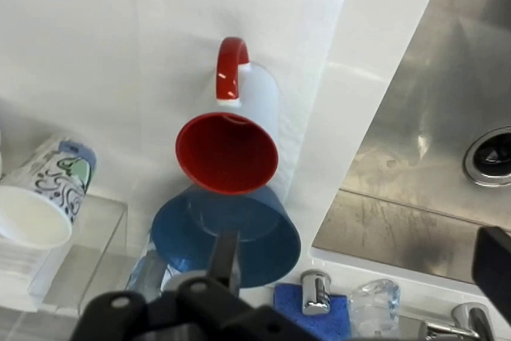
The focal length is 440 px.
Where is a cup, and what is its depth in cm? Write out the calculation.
Position in the image: (31, 204)
Edge pixels: (22, 165), (72, 225)
Apparent size = √((72 - 22)² + (225 - 165)²) = 78 px
Real size ≈ 8.0 cm
Distance = focal length × real size / apparent size = 440 × 8.0 / 78 = 45.1 cm
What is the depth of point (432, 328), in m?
0.69
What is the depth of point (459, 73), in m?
0.60
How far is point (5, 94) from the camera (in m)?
0.49
